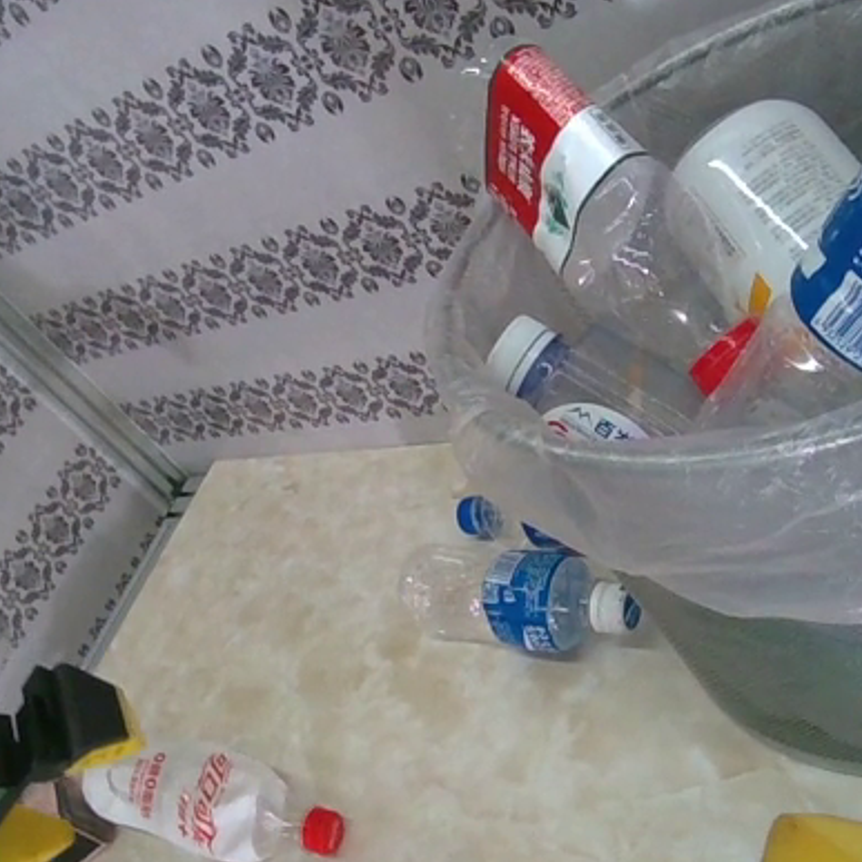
> Pushing it away from the image centre, which direction does the bin at (769,546) go: right or left? Answer in JSON.
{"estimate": "right"}
> If a spotlight crossed the photo starting at the right edge, would it light the red-lettered bottle at (582,185) before or after lighting the centre? Answer in JSON.
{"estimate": "before"}
> If the next step is backing off from the red-lettered bottle at (582,185), which way, left or right in the camera image, should the gripper head? Answer in JSON.
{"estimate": "left"}
